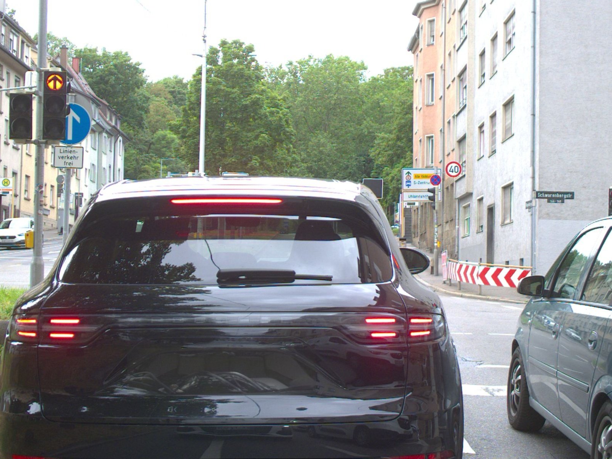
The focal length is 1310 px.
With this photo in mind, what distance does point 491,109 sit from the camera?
4866 centimetres

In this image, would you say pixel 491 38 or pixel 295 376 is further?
pixel 491 38

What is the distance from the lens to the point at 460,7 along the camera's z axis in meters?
59.6

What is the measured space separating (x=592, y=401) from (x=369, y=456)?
2579 mm

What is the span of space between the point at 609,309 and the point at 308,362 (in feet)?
9.99

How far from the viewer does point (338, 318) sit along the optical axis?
4.93 m

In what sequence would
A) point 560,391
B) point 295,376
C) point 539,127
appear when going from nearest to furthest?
point 295,376, point 560,391, point 539,127

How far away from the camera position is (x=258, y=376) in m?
4.90

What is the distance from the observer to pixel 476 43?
2047 inches

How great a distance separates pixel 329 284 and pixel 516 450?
4.18m

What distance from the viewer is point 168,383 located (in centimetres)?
490

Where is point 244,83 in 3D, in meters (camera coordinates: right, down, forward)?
(-2.88, -6.86, 61.74)

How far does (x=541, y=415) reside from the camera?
902cm

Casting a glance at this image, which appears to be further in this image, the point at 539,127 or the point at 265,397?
the point at 539,127

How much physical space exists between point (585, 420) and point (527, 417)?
1652mm

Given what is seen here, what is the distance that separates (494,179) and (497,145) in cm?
173

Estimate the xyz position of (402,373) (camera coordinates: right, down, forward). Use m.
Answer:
(0.36, 0.54, 4.96)

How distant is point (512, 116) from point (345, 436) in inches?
1545

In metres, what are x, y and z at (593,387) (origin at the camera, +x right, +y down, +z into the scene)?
(1.55, 0.85, 7.08)

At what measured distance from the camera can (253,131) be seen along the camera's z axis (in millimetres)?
61160

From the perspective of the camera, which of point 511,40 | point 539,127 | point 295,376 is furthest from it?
point 511,40

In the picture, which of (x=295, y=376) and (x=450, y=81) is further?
(x=450, y=81)

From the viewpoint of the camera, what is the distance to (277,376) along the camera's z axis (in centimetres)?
490
